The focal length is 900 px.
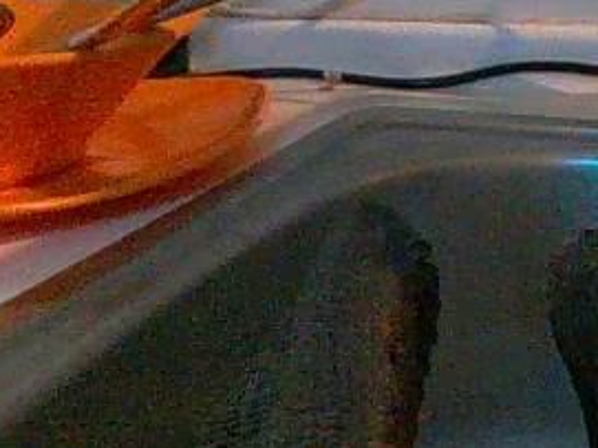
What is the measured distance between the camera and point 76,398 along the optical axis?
0.23 meters

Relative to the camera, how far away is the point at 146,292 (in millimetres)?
274

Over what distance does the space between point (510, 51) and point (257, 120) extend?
15.0 centimetres

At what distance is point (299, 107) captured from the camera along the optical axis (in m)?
0.45

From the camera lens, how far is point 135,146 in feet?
1.22

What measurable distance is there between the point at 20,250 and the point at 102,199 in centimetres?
3.1

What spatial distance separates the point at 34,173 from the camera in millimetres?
353

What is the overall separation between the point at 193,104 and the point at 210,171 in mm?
51

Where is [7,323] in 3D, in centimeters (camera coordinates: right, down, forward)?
(-7.8, 2.7, 25.7)

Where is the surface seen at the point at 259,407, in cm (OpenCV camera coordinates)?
(-0.3, 1.4, 6.9)

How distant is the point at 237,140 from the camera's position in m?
0.38

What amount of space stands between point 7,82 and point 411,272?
24.9cm

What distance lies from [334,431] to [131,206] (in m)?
0.28

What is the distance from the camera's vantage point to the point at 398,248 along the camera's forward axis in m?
0.10

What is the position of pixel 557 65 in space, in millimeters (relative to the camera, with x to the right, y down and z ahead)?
(133, -82, 441)

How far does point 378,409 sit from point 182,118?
13.09 inches

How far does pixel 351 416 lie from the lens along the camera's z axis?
0.07 meters

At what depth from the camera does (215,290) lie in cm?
28.9
